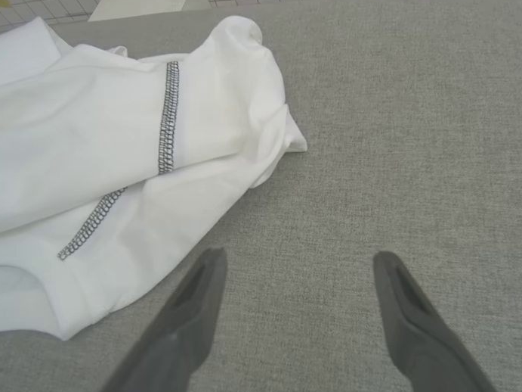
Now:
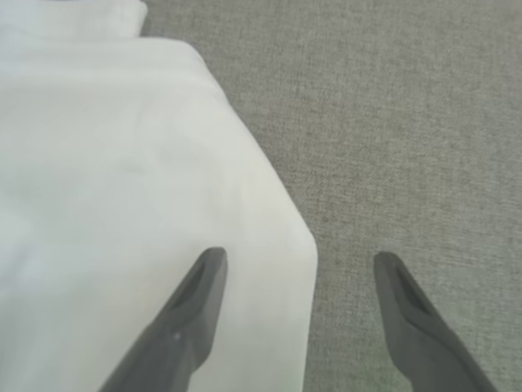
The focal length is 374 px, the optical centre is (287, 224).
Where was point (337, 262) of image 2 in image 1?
[431, 88]
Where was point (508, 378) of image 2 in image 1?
out of view
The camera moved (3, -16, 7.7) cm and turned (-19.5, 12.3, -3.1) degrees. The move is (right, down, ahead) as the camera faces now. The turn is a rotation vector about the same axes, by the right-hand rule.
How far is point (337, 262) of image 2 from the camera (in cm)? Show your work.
Match in image 1: (431, 88)
Lens distortion: small
With the camera's turn undone = (431, 88) rotated by (19.5, -12.3, 3.1) degrees = (375, -60)
Shift in y = -60 − 262 = -322 px
Pixels from centre = -60 − 224 = -284 px
Depth = (focal length × move down − pixels from centre × move ahead) / shift = (374 × (-16) − (-284) × 7.7) / (-322) = (-5984 − (-2186.8)) / (-322) = -3797.2 / (-322) = 11.8 cm
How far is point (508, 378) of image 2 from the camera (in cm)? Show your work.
Match in image 1: out of view, so can't triangulate
Depth ≈ 11.5 cm
